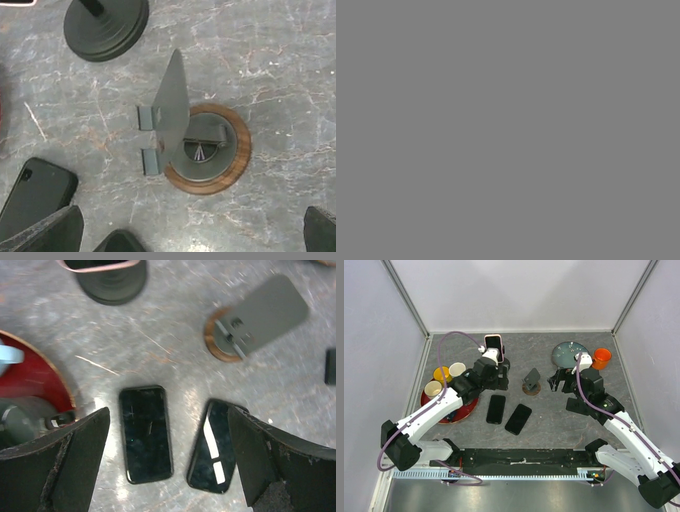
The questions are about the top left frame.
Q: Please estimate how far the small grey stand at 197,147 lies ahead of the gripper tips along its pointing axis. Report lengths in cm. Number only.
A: 17.7
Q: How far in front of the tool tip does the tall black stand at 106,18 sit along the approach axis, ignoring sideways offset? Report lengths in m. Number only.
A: 0.347
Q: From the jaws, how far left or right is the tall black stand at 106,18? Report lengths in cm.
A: 10.2 left
